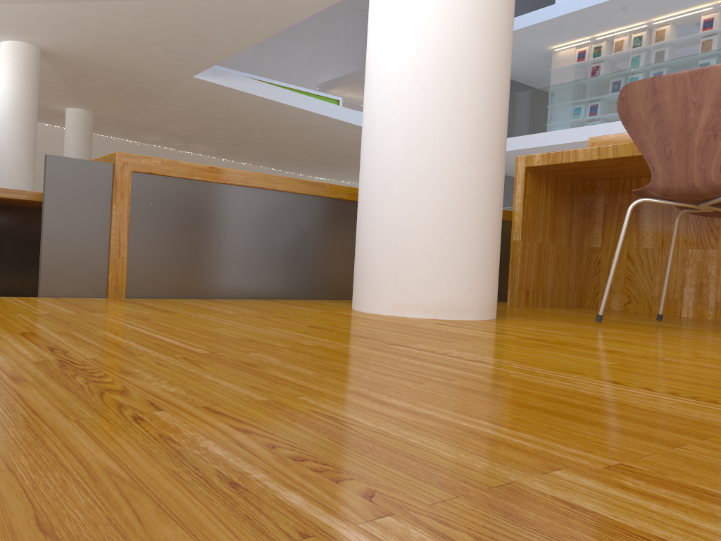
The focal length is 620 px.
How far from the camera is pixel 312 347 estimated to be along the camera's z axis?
3.25 ft

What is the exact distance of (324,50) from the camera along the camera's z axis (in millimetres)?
15156

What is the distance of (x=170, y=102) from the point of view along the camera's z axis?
972cm

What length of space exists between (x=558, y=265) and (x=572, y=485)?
2341mm

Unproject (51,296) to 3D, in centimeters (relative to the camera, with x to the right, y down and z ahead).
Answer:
(-83, 7, 167)

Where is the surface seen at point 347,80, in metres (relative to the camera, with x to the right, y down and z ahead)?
(-0.29, -4.29, 14.10)

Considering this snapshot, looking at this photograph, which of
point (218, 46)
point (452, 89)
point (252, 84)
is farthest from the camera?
point (252, 84)

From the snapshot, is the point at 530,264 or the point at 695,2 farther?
the point at 695,2

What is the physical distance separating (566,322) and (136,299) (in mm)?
1223

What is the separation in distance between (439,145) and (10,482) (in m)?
1.43

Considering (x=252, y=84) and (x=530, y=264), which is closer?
(x=530, y=264)

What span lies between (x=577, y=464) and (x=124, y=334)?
79 centimetres

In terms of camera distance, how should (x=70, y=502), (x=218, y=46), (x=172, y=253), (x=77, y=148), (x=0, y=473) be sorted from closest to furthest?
(x=70, y=502)
(x=0, y=473)
(x=172, y=253)
(x=218, y=46)
(x=77, y=148)

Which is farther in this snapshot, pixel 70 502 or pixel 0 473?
pixel 0 473

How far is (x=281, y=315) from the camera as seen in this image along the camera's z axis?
1.50 meters

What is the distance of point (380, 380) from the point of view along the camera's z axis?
74 cm

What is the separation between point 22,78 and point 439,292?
7389 millimetres

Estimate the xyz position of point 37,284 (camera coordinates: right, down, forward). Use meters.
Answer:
(-2.02, 0.09, 3.91)

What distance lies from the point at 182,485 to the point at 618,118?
9.74 m

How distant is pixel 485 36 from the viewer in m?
1.68

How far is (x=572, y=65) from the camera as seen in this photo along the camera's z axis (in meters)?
10.9

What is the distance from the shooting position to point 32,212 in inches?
153

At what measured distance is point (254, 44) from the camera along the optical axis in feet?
24.1
